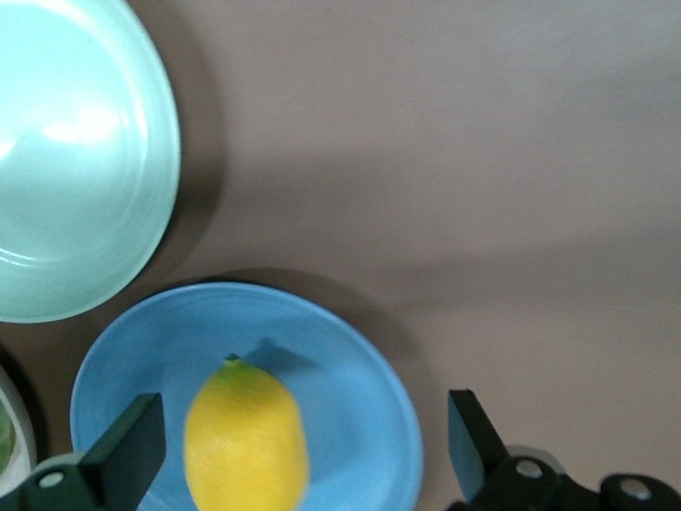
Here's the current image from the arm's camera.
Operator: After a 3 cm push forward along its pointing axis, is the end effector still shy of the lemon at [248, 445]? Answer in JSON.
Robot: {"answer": true}
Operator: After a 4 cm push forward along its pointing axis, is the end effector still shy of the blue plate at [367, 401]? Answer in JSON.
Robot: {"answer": true}
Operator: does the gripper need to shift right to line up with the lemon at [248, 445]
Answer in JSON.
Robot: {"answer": false}
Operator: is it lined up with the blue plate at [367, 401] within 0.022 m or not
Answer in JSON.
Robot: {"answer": false}
